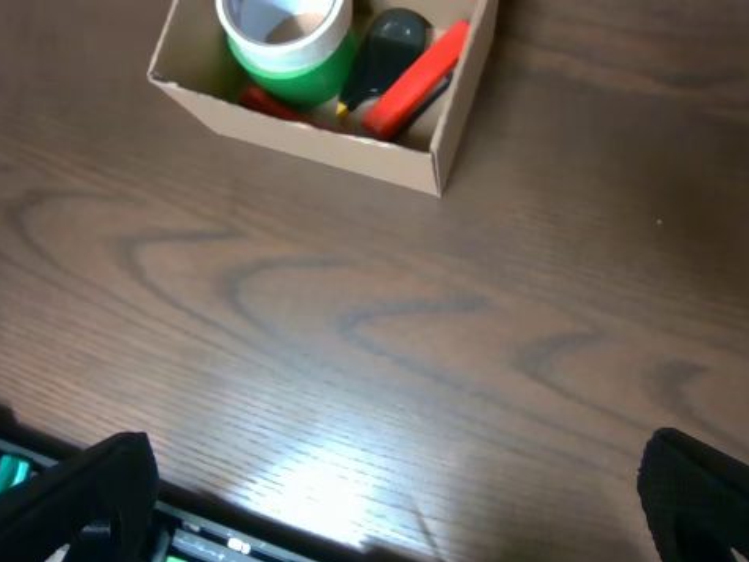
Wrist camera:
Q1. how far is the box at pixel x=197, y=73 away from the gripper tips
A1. 0.351 m in a straight line.

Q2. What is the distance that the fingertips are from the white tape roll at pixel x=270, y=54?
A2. My estimate: 0.284 m.

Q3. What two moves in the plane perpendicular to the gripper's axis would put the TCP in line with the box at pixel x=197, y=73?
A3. The gripper should go 0.141 m to the left and 0.056 m up.

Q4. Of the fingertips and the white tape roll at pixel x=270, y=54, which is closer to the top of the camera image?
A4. The white tape roll at pixel x=270, y=54 is nearer the top of the camera image than the fingertips.

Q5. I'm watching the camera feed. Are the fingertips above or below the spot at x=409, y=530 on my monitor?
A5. In the frame, the fingertips are above the spot at x=409, y=530.

